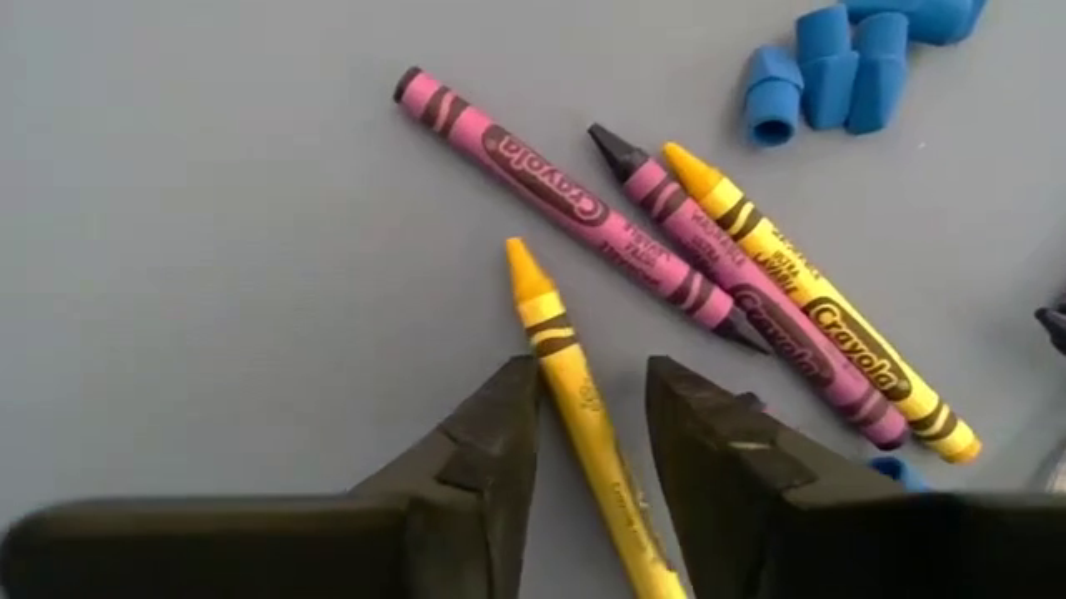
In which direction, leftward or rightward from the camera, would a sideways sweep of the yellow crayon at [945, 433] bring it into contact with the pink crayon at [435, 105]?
leftward

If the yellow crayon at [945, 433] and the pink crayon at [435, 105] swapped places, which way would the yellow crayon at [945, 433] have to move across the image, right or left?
left

